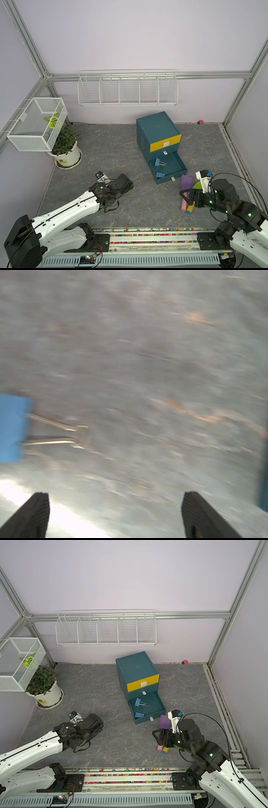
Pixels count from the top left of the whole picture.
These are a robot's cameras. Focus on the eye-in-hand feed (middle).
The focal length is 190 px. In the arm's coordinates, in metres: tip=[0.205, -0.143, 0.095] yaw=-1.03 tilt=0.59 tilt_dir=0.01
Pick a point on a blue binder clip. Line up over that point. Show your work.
Blue binder clip: pixel (6, 429)
Spot straight below the gripper: (83, 456)
Offset right in the image ~ -0.063 m
Offset up in the image ~ 0.027 m
Image right, in the arm's axes = (cos(yaw), sin(yaw)) = (cos(-1.03), sin(-1.03)) = (0.515, -0.857)
Image up, in the arm's axes = (-sin(yaw), cos(yaw)) = (0.857, 0.515)
Move = offset right * image right + offset up * image up = -0.063 * (0.515, -0.857) + 0.027 * (0.857, 0.515) = (-0.009, 0.068) m
Target = tip + move = (0.205, -0.143) + (-0.009, 0.068) = (0.196, -0.075) m
Distance to move = sqrt((-0.009)**2 + 0.068**2) = 0.069 m
Already lined up (within 0.02 m)? 0.069 >= 0.02, so no
